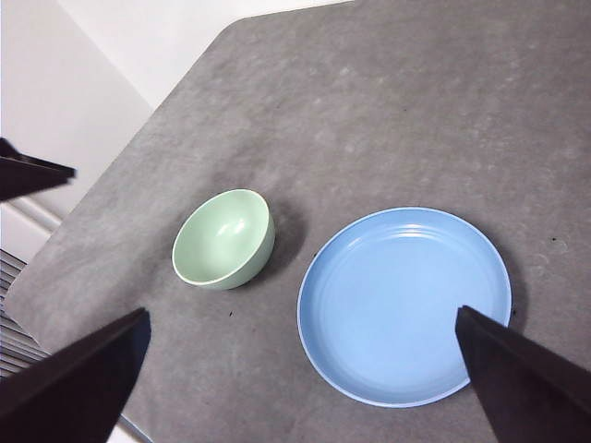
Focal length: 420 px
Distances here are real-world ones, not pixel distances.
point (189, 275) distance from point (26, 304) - 36cm
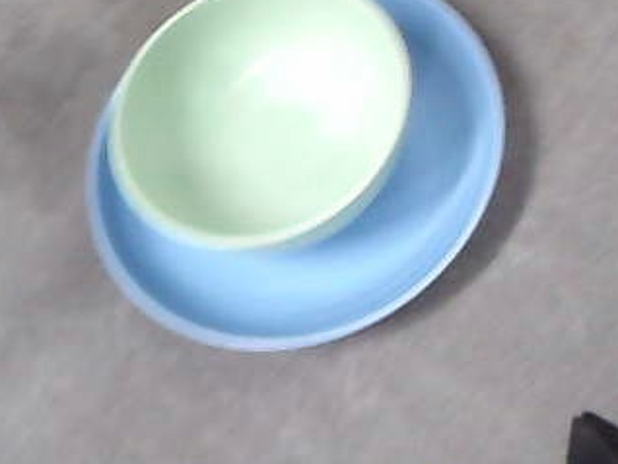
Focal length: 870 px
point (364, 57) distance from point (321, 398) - 15cm
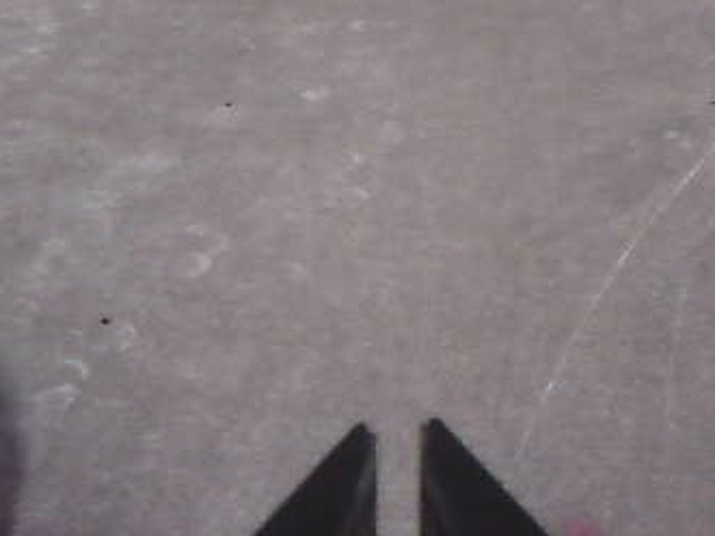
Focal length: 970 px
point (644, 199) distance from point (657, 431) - 12cm
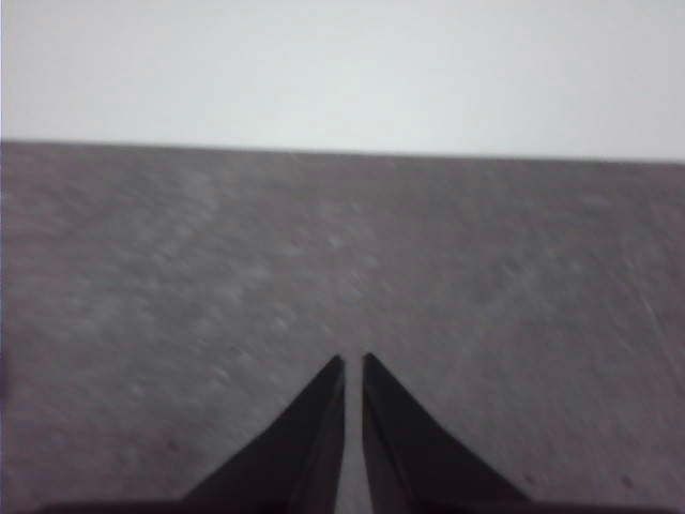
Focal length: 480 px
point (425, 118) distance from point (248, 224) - 32cm
